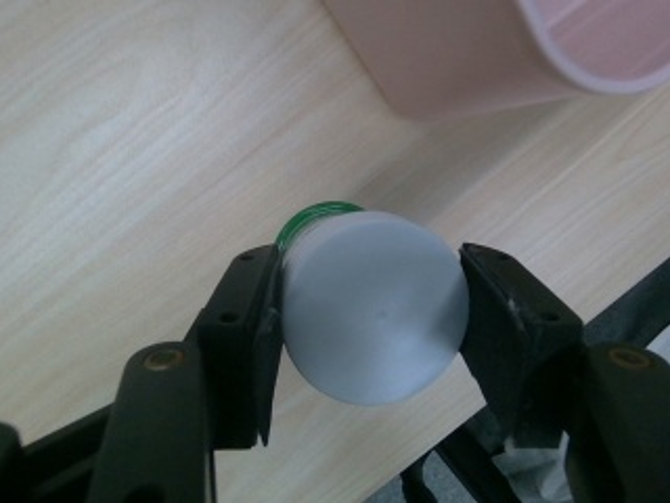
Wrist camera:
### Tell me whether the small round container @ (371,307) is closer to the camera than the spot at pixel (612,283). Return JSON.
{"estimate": true}

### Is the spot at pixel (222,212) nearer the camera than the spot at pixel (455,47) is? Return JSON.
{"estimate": false}

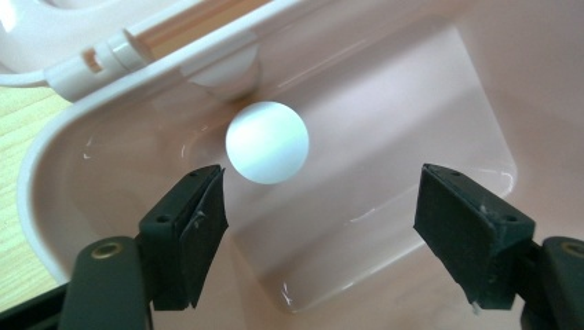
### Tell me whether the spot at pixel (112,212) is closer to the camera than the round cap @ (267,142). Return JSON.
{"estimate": true}

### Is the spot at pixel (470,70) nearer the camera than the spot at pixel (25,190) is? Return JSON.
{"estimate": false}

